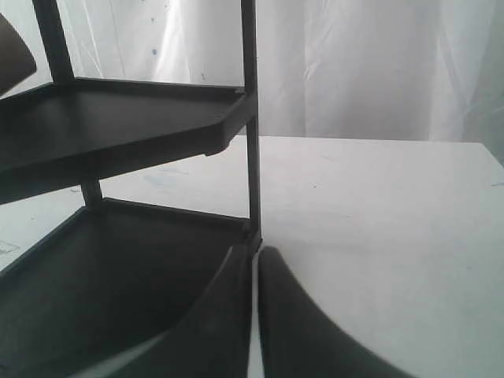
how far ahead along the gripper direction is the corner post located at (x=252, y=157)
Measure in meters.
0.268 meters.
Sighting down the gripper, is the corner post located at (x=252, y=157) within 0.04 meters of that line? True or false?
False.
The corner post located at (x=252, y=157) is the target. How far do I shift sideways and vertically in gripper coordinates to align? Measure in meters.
Right: 0.003 meters, down: 0.051 meters.
